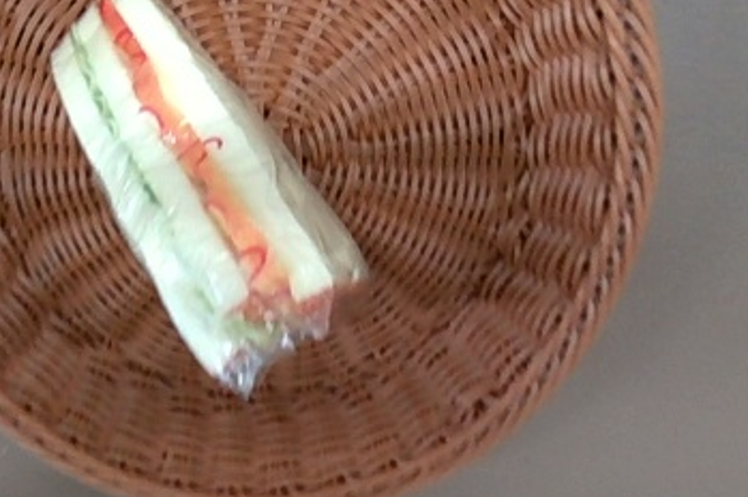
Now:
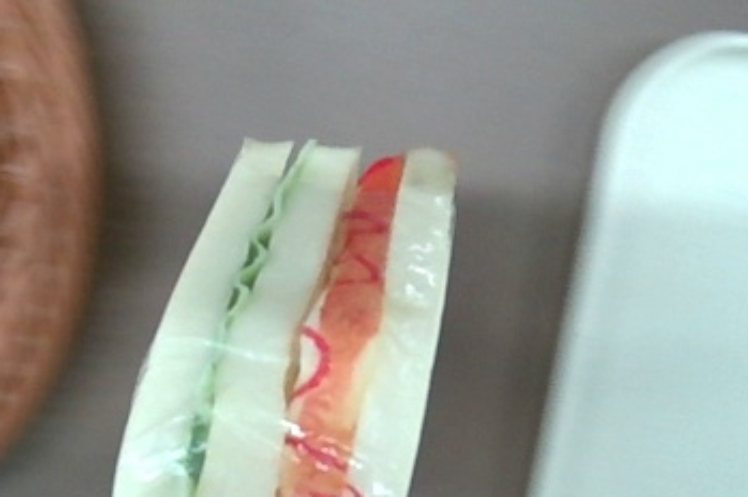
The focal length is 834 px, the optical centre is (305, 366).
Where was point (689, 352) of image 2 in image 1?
out of view
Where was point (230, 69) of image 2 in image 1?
[692, 26]
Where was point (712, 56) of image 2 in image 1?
out of view
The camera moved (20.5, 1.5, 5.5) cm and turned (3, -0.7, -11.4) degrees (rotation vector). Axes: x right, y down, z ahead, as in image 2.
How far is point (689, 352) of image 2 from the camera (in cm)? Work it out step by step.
In image 1: out of view, so can't triangulate
Estimated depth ≈ 29.7 cm
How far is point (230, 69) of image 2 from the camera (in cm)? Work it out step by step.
In image 1: (692, 26)
Lens distortion: small
Corrected for the turn = (692, 26) rotated by (-3, 0.7, 11.4) degrees = (752, 156)
Parallax in x = 752 - 230 = 522 px
Pixels from centre = 752 - 305 = 447 px
Depth = (focal length · move right - pixels from centre · move ahead) / parallax = (834 · 20.5 - 447 · 5.5) / 522 = (17097 - 2458.5) / 522 = 14638.5 / 522 = 28.0 cm
